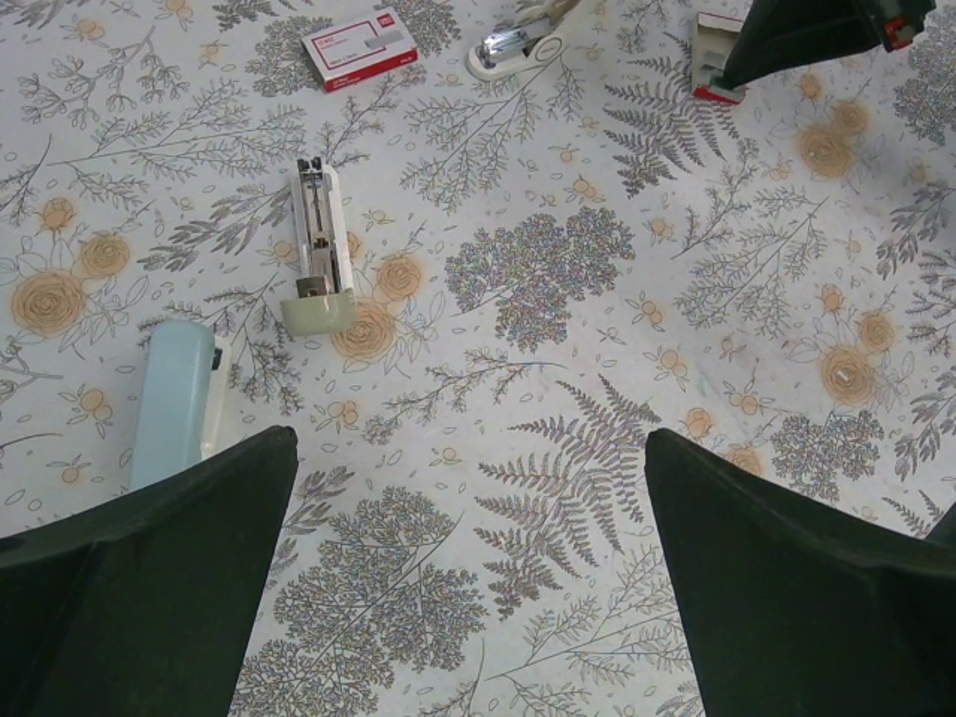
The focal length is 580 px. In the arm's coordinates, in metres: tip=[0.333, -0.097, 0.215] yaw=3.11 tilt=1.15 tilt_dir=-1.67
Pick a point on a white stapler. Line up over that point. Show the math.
White stapler: at (519, 45)
Spot straight below the gripper: (427, 489)
Error right in the picture ≈ 0.056 m
Error up in the picture ≈ 0.300 m
Picture right, in the arm's axes = (cos(yaw), sin(yaw)) = (cos(3.11), sin(3.11)) = (-1.000, 0.032)
Picture up, in the arm's axes = (-sin(yaw), cos(yaw)) = (-0.032, -1.000)
Move = error right × picture right + error up × picture up = 0.056 × (-1.000, 0.032) + 0.300 × (-0.032, -1.000) = (-0.066, -0.298) m
Target = tip + move = (0.333, -0.097) + (-0.066, -0.298) = (0.267, -0.395) m
Length of the move = √((-0.066)² + (-0.298)²) = 0.305 m
Lined up before the move (within 0.02 m)? 0.305 ≥ 0.02, so no
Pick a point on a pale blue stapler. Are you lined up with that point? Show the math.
Pale blue stapler: at (187, 362)
Spot straight below the gripper: (427, 489)
Error right in the picture ≈ -0.127 m
Error up in the picture ≈ 0.060 m
Picture right, in the arm's axes = (cos(yaw), sin(yaw)) = (cos(3.11), sin(3.11)) = (-1.000, 0.032)
Picture up, in the arm's axes = (-sin(yaw), cos(yaw)) = (-0.032, -1.000)
Move = error right × picture right + error up × picture up = -0.127 × (-1.000, 0.032) + 0.060 × (-0.032, -1.000) = (0.125, -0.064) m
Target = tip + move = (0.333, -0.097) + (0.125, -0.064) = (0.458, -0.161) m
Length of the move = √(0.125² + (-0.064)²) = 0.140 m
Lined up (within 0.02 m)? 0.140 ≥ 0.02, so no
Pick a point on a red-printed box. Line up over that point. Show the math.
Red-printed box: at (363, 48)
Spot straight below the gripper: (427, 489)
Error right in the picture ≈ -0.050 m
Error up in the picture ≈ 0.288 m
Picture right, in the arm's axes = (cos(yaw), sin(yaw)) = (cos(3.11), sin(3.11)) = (-1.000, 0.032)
Picture up, in the arm's axes = (-sin(yaw), cos(yaw)) = (-0.032, -1.000)
Move = error right × picture right + error up × picture up = -0.050 × (-1.000, 0.032) + 0.288 × (-0.032, -1.000) = (0.041, -0.290) m
Target = tip + move = (0.333, -0.097) + (0.041, -0.290) = (0.374, -0.387) m
Length of the move = √(0.041² + (-0.290)²) = 0.293 m
Lined up before the move (within 0.02 m)? 0.293 ≥ 0.02, so no
